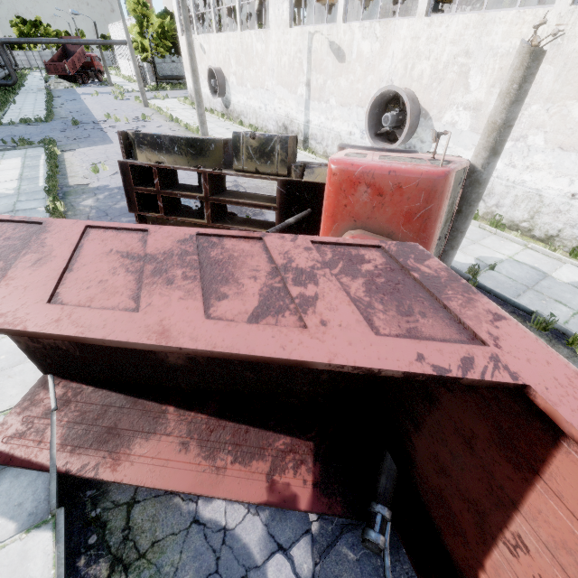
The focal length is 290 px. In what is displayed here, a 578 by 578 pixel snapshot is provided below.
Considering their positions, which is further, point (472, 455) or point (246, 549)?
point (246, 549)

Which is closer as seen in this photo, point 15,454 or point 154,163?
point 15,454

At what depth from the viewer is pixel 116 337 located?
5.89 ft

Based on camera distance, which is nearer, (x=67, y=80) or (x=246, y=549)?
(x=246, y=549)

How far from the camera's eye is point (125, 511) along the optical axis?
3672 mm

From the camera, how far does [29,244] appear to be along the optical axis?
104 inches

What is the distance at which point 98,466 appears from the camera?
395 cm

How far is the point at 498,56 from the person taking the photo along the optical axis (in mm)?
8281

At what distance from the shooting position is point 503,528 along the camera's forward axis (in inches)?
90.7

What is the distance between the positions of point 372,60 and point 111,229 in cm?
1318

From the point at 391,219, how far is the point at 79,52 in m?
62.6

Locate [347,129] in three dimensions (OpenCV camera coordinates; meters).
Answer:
(2.79, -7.64, 13.85)

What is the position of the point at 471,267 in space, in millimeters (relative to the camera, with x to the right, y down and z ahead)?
(4622, -536, 7305)

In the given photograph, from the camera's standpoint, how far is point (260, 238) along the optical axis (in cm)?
278

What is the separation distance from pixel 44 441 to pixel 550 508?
228 inches

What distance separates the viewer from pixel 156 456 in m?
4.05

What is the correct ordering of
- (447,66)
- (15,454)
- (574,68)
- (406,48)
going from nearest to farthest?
(15,454) < (574,68) < (447,66) < (406,48)

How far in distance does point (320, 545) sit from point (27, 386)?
17.4 feet

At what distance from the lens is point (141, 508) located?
3703mm

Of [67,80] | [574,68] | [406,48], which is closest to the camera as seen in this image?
[574,68]

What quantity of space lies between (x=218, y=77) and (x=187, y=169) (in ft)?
65.5

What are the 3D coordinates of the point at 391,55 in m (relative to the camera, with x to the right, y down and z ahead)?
(3.85, -8.76, 10.84)

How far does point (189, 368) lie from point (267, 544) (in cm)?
241
